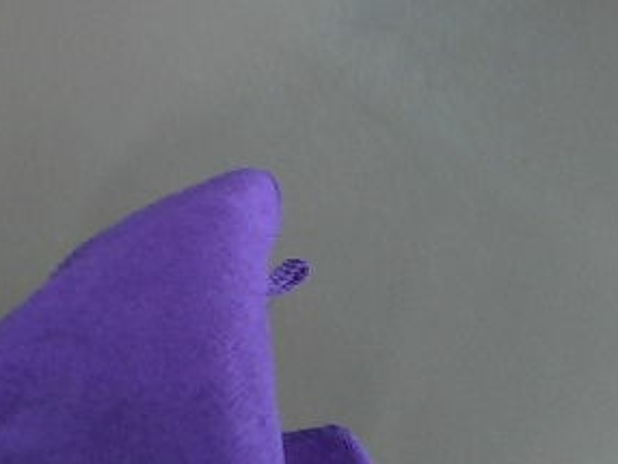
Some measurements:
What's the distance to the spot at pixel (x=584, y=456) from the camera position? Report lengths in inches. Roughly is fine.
15
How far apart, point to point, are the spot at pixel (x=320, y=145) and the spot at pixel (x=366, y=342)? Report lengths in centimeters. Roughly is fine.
8
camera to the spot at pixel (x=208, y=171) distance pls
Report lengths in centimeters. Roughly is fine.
37
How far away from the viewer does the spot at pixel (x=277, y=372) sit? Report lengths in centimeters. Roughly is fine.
37
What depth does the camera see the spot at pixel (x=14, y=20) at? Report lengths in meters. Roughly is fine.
0.36
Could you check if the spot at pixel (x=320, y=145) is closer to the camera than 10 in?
No.
